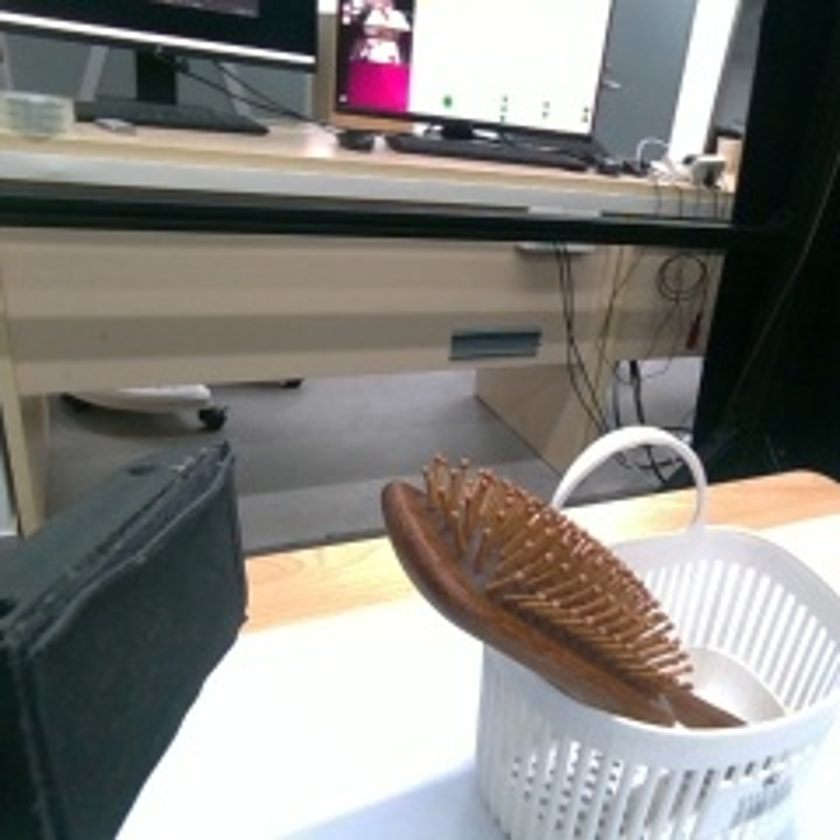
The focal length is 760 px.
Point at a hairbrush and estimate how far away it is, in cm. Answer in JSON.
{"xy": [509, 568], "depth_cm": 22.9}
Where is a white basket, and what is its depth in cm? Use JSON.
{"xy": [586, 775], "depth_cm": 26.8}
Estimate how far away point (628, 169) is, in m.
1.713
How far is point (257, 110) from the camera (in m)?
1.735
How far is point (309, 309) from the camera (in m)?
1.423
